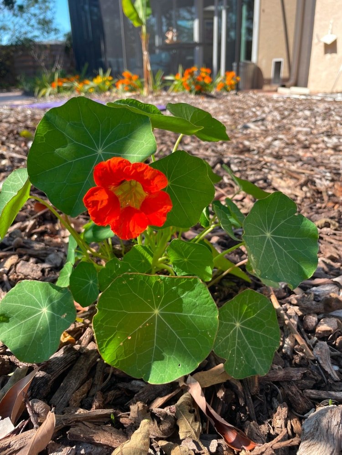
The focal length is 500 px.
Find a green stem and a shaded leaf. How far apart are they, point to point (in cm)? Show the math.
Green stem: pixel (69, 230), depth ≈ 36.0 cm
Shaded leaf: pixel (83, 148), depth ≈ 33.0 cm
Gap across the image ≈ 5.7 cm
Depth gap = 36.0 - 33.0 = 3.0 cm
Total distance = sqrt(gap across the image^2 + depth gap^2) = sqrt(5.7^2 + 3.0^2) = 6.4 cm
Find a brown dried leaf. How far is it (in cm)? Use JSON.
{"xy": [218, 422], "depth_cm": 31.7}
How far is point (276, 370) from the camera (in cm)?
35.5
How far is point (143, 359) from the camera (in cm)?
29.9
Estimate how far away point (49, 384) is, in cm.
34.2
